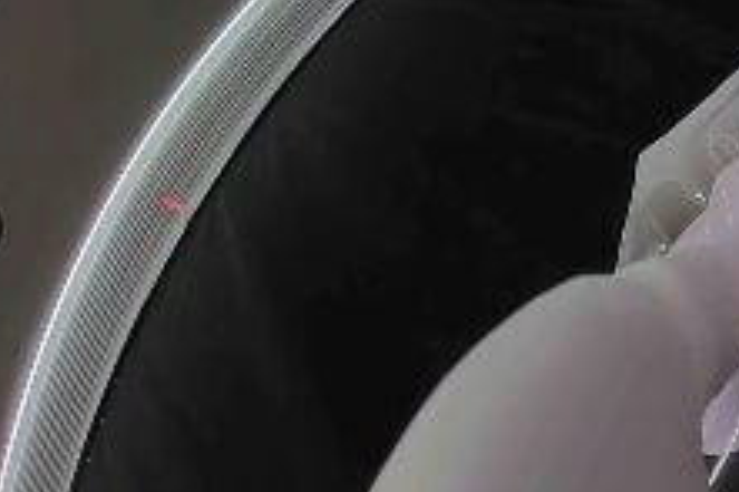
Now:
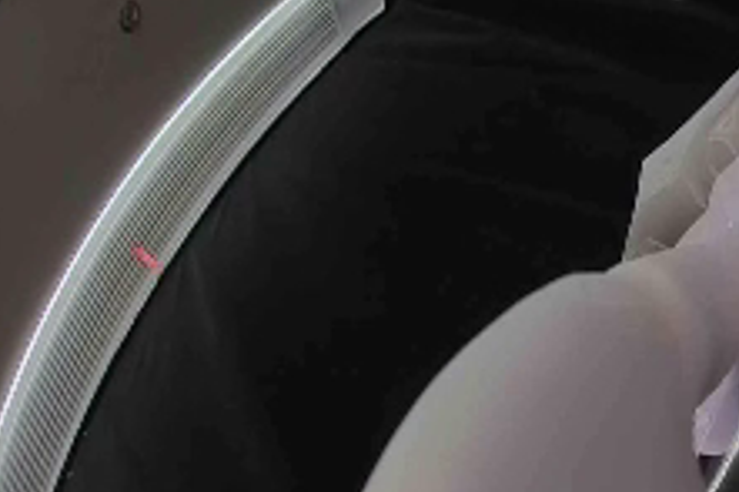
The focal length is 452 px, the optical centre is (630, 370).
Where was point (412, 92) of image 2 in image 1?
[437, 29]
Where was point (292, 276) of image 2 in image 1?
[321, 214]
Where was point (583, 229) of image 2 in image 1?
[615, 162]
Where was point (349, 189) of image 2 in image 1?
[376, 127]
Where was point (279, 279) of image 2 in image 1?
[308, 218]
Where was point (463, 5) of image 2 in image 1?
out of view
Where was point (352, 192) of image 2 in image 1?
[379, 130]
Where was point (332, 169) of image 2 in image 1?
[358, 108]
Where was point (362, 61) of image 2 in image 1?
[385, 2]
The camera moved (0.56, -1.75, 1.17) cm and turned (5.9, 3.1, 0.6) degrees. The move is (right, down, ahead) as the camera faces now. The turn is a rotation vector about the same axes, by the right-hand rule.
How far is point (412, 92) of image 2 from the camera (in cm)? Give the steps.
Match in image 1: (437, 29)
Lens distortion: too large to triangulate
Depth by eye ≈ 104.5 cm
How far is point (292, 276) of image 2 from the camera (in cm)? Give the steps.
Match in image 1: (321, 214)
Lens distortion: too large to triangulate
Depth by eye ≈ 82.7 cm
